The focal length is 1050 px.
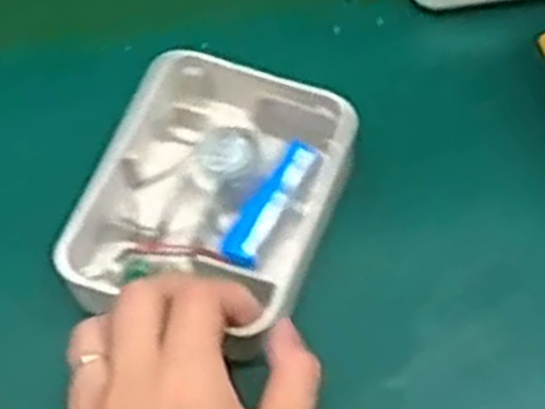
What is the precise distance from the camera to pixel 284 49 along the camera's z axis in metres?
0.580

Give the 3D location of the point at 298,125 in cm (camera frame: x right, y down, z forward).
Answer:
(1.3, -3.8, 50.7)

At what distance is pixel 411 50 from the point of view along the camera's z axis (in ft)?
1.853

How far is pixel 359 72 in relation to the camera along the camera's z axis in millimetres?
564

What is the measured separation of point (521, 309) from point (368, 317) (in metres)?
0.072

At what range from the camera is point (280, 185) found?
1.638 feet

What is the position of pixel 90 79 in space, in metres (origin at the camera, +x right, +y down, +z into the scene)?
(-0.098, -0.069, 0.592)

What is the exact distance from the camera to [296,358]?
0.428 meters

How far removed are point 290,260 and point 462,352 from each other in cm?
9.5

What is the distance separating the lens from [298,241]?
1.539 feet

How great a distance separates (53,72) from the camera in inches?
23.47

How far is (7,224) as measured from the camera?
535mm

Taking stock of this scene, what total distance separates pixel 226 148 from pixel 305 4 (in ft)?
0.472

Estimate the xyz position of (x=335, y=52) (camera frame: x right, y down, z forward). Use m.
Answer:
(0.034, -0.083, 0.573)

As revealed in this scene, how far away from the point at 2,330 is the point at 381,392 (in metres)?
0.178

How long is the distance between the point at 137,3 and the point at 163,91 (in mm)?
136

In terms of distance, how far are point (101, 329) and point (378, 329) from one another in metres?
0.133

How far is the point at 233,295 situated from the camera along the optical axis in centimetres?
43.8
